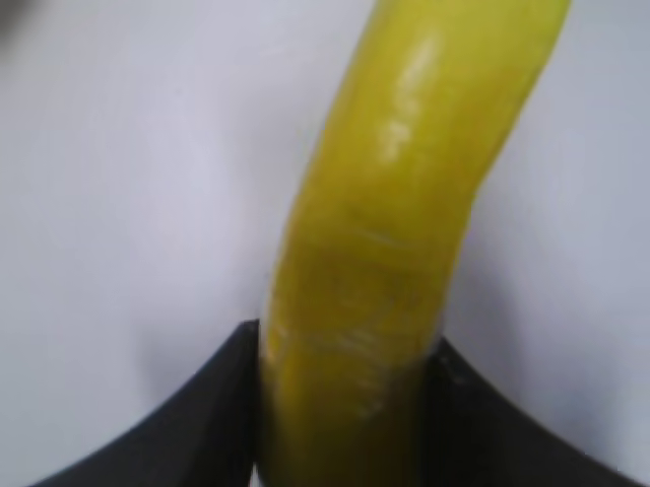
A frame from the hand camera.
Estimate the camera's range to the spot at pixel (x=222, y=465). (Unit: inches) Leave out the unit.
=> 3.1
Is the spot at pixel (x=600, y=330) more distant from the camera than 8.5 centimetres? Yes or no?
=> Yes
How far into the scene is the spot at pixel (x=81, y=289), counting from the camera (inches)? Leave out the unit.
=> 4.8
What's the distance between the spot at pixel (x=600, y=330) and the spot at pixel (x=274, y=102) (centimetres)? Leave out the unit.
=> 9.9
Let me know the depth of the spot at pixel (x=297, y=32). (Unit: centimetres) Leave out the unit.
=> 11.4
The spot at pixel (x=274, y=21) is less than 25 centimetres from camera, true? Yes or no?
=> Yes
